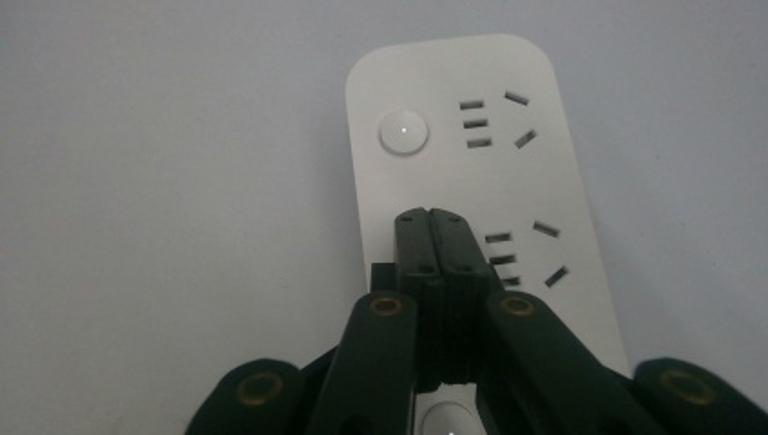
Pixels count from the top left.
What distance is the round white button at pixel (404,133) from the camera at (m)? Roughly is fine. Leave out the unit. 0.12
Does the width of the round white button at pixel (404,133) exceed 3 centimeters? no
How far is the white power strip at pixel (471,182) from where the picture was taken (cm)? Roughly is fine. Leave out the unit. 12
